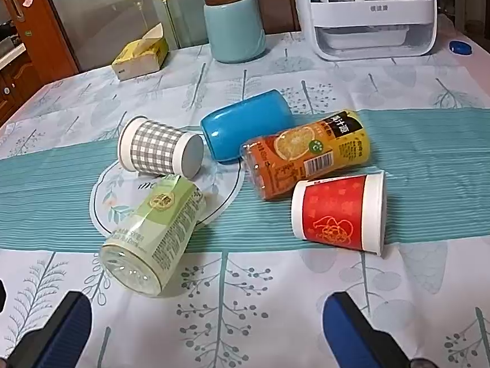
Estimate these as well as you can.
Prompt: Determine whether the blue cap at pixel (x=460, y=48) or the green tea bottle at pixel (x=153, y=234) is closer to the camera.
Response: green tea bottle

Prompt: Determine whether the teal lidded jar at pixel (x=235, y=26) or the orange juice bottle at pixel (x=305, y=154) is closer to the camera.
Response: orange juice bottle

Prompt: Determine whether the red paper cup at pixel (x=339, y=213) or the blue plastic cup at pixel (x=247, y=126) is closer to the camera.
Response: red paper cup

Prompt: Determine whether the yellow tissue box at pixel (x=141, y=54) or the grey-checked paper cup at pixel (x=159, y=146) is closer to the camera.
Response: grey-checked paper cup

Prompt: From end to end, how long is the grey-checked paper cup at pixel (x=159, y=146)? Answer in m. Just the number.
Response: 0.10

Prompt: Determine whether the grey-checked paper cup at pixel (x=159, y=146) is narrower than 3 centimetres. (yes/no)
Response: no

